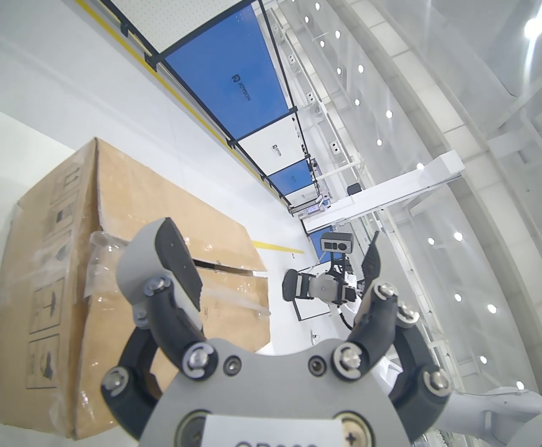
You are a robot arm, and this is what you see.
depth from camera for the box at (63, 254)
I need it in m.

0.144 metres

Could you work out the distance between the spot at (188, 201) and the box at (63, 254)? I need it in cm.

15.8 centimetres

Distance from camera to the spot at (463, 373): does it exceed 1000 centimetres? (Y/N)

N

